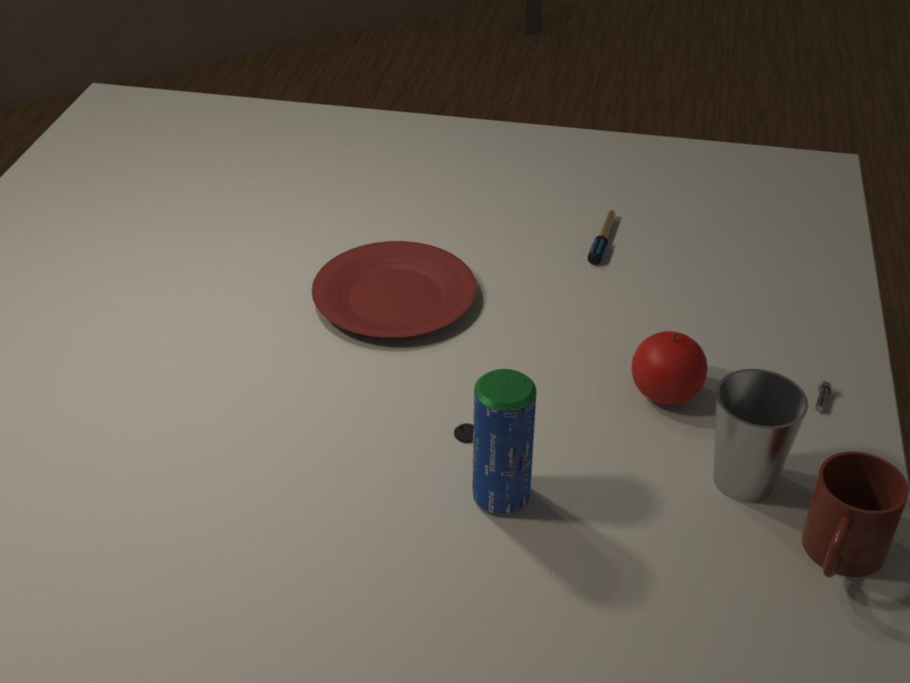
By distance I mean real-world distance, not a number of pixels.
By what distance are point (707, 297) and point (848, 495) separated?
13.45 inches

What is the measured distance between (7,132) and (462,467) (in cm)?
257.3

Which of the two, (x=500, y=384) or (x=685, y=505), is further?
(x=685, y=505)

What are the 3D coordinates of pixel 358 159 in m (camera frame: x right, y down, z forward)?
(-0.129, -0.242, 1.558)

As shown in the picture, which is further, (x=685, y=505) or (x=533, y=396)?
(x=685, y=505)

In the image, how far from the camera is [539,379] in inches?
47.41

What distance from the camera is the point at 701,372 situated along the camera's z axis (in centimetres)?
114.0

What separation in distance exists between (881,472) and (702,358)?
8.25 inches

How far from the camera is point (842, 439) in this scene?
1.135m

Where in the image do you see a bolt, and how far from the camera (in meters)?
(823,395), 1.171 meters

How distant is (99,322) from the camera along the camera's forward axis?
1.279 metres

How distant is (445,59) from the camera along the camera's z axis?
11.853 feet

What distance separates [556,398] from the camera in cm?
118.1

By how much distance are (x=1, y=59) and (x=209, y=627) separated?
274.5 cm

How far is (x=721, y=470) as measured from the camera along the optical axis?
106.1 cm

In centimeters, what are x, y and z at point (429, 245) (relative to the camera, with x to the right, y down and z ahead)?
(-3.0, -11.2, 136.7)

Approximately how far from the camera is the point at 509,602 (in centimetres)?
97.8

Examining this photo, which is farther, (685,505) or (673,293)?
(673,293)

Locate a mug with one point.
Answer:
[850,527]
